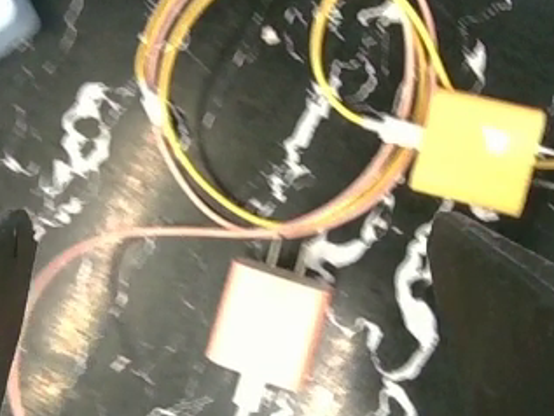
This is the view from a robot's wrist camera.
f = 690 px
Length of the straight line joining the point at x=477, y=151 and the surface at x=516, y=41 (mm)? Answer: 60
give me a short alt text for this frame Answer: Two chargers and coiled cables on black marbled surface
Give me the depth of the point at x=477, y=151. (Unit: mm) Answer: 265
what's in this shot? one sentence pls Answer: Two plug-in charger blocks, one yellow-orange and one pale with orange-pink edges, sit with coiled yellow and pink cables on a black surface with white marbling, with dark gripper fingers at the sides.
